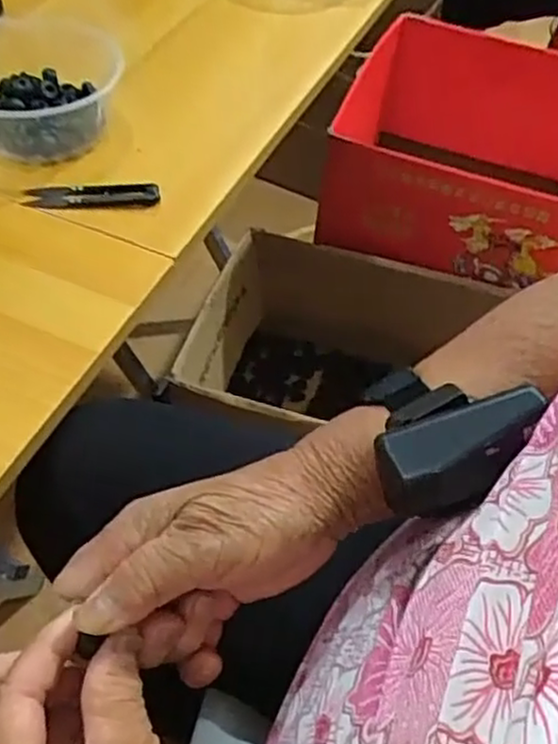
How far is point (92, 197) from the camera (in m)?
0.543
